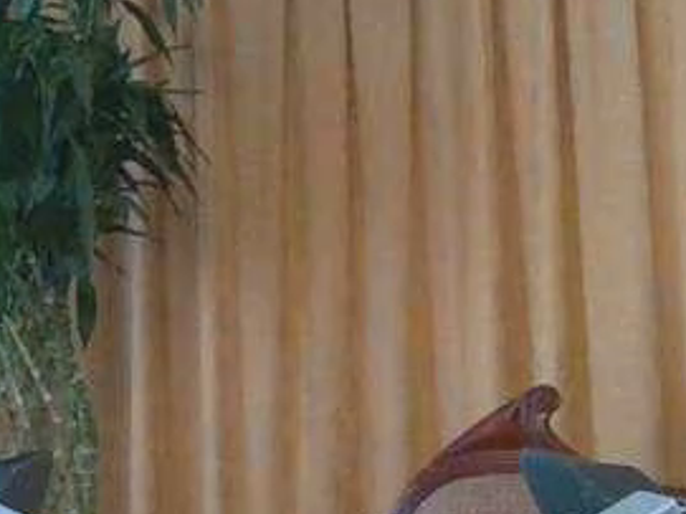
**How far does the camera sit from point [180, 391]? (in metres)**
Approximately 2.59 metres.

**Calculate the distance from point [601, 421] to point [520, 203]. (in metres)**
About 0.55 metres, straight-line.

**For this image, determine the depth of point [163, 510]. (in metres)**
The camera is 2.58 metres from point [163, 510].

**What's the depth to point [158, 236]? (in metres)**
2.65 metres.

